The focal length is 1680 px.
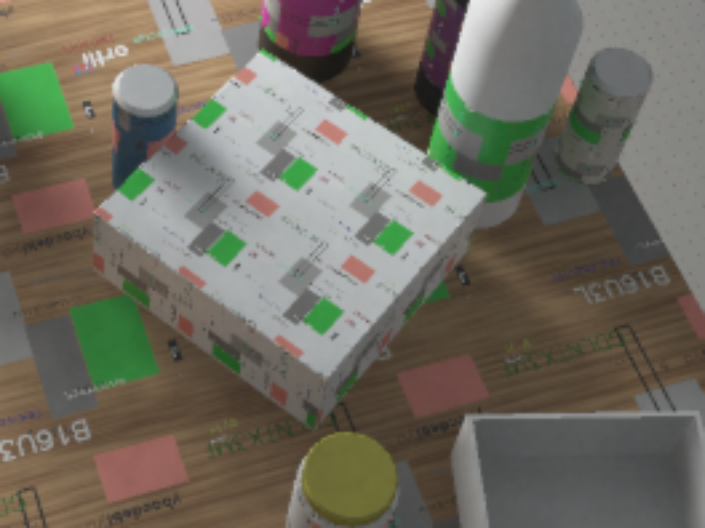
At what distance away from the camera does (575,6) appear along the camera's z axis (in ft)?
4.200

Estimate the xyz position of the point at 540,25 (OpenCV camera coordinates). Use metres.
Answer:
(0.139, -0.178, 1.261)

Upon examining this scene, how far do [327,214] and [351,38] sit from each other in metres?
0.227

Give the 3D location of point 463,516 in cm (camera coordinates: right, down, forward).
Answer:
(8.3, 19.1, 131.1)

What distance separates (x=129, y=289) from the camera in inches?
54.31

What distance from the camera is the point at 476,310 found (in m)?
1.426

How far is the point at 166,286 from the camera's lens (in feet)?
4.374

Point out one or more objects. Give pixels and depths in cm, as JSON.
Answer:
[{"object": "can", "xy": [602, 116], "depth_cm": 142.4}]

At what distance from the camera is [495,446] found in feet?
4.382

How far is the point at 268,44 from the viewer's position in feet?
4.961

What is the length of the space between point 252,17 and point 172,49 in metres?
0.086

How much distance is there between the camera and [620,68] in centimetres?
141.0

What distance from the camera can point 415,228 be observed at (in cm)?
135.6
